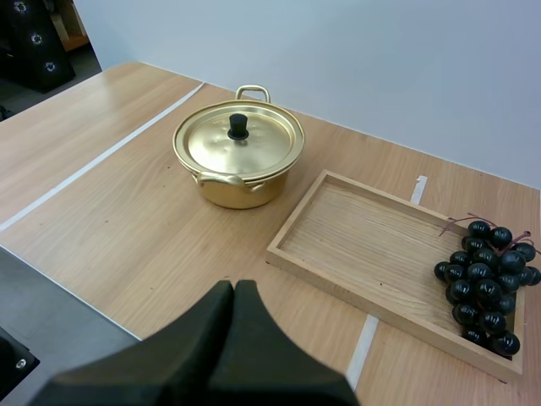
If I drew a straight line from pixel (248,167) to pixel (60,24), how long would it be (millimeters)?
2406

For this image, is the camera closer to pixel (22,131) or not, when compared with pixel (248,167)?
no

Does the camera see pixel (77,200) from a shorter distance than pixel (330,91)?
yes

How far is pixel (22,131) away from pixel (330,91) (millimeters)?
521

I'd like to know the distance between pixel (480,172) and pixel (77,200). In millimeters, please.
593

Which sits in front relative to the camera, pixel (60,24) or pixel (366,193)?
pixel (366,193)

Camera-to-pixel (480,172) range (millimeters)?
502

